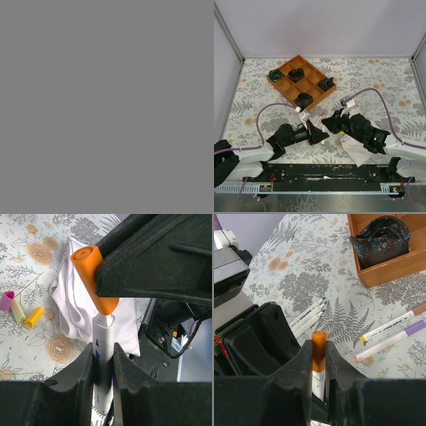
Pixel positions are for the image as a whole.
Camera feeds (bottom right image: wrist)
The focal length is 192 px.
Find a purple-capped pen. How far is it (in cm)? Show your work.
Position in the image: (392, 341)
Endpoints: (355, 360), (425, 322)
Size in pixels = sqrt((425 - 355)**2 + (360 - 322)**2) = 80 px
Real size ~ 12.1 cm
Depth = focal length * real size / size in pixels = 192 * 12.1 / 80 = 29.0 cm
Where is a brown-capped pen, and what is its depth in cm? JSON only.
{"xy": [396, 320], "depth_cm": 30.3}
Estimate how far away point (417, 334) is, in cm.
29.0
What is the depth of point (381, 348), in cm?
30.3
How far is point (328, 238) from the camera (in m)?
0.473
